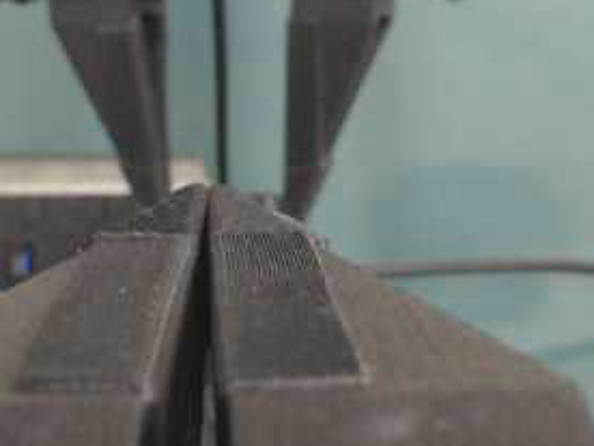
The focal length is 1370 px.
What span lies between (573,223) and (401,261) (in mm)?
75

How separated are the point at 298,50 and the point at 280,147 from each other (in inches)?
7.13

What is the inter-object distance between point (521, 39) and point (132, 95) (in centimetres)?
29.4

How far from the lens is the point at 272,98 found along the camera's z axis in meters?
0.59

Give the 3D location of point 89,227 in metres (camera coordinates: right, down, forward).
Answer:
(-0.069, 0.001, 0.451)

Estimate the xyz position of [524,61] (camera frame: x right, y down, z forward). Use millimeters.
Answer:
(103, -74, 625)

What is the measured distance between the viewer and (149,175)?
0.41m

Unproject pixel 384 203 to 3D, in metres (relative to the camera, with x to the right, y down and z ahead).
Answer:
(0.035, -0.008, 0.550)

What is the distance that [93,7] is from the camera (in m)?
0.38

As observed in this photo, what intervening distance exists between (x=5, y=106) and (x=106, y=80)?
20.2cm

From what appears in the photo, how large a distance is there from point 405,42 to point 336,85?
24.4cm

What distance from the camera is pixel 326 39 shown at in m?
0.39

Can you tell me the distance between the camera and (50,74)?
1.962ft

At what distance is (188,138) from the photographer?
57.1 centimetres

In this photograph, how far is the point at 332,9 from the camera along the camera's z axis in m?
0.39

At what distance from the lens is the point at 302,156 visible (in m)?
0.40

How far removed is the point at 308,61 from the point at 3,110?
8.92 inches

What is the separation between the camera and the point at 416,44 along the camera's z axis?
2.069 feet
